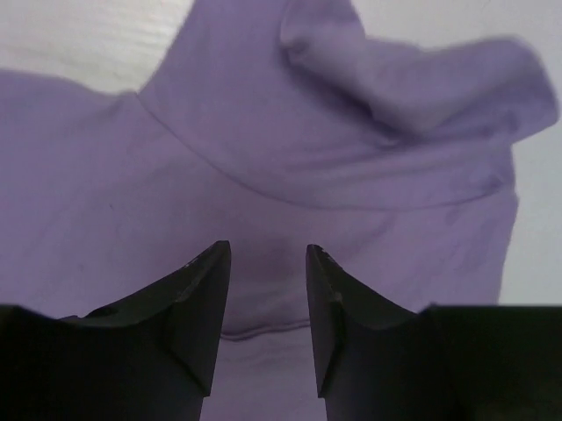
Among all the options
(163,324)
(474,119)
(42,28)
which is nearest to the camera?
(163,324)

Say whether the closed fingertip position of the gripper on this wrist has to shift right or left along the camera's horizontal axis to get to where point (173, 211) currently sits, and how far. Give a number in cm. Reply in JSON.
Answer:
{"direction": "left", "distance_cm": 5.1}

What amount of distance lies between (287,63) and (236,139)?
46 mm

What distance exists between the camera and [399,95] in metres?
0.180

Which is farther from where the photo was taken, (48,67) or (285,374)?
(285,374)

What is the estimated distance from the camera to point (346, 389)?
68 millimetres

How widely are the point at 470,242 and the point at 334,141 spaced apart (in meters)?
0.105

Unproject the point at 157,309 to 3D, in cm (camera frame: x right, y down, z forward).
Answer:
(-2.8, 2.1, 7.8)

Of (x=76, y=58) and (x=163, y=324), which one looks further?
(x=76, y=58)

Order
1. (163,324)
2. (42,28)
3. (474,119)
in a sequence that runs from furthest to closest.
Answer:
(474,119) > (42,28) > (163,324)

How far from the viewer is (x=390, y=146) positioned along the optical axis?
0.613 feet

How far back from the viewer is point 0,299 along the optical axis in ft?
0.594

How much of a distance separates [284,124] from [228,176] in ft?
0.131

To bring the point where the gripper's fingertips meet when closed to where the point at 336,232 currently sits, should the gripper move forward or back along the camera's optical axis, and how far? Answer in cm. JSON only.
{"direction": "forward", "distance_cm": 4.5}

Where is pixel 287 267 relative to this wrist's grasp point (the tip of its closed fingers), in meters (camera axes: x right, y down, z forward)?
(0.010, 0.013, 0.046)

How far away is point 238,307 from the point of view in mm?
197

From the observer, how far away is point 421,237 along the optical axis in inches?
7.92

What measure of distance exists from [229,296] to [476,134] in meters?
0.166

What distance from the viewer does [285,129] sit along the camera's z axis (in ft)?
0.586

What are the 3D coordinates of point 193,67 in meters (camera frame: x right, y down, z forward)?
(-0.043, -0.073, 0.167)

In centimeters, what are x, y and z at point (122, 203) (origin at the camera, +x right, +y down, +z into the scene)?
(-8.2, -0.7, 17.7)

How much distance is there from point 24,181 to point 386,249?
0.196 m

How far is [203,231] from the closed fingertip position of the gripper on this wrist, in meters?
0.052

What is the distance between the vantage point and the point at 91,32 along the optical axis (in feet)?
0.520

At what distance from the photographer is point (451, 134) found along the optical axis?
189 millimetres

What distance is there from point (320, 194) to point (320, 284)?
0.310 ft

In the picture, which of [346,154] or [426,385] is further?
[346,154]
